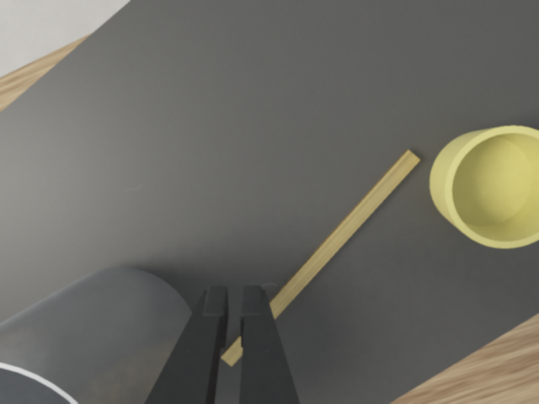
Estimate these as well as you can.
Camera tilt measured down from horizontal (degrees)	80 deg
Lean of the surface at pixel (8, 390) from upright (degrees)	2 deg
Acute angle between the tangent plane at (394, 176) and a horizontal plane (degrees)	0 deg
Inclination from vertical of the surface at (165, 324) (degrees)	2 deg
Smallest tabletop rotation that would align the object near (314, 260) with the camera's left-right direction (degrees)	50 deg
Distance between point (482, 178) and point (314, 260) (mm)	96 millimeters
